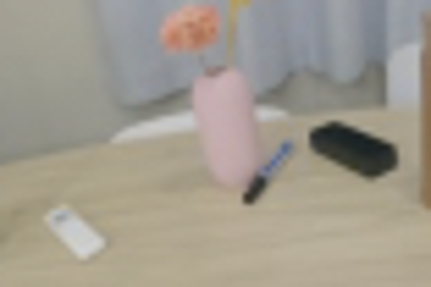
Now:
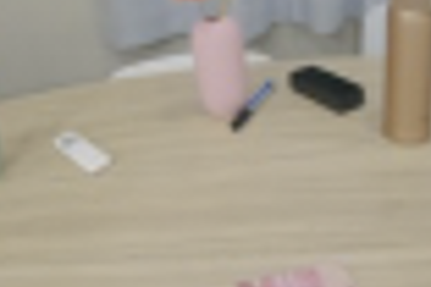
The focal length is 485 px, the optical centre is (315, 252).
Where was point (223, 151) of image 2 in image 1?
[236, 231]
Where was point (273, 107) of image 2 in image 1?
[292, 173]
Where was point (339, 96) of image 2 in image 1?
[368, 157]
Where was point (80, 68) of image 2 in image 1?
[86, 126]
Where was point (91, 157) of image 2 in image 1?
[83, 239]
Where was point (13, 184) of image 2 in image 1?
[0, 269]
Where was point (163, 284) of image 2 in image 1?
out of view
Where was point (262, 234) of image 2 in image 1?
out of view
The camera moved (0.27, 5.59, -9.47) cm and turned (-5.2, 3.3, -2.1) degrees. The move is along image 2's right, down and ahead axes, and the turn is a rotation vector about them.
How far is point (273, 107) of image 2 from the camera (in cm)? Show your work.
Match in image 1: (292, 173)
Lens distortion: too large to triangulate
Depth: about 69.1 cm
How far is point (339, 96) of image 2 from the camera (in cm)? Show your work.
Match in image 1: (368, 157)
Lens distortion: too large to triangulate
Depth: about 66.2 cm
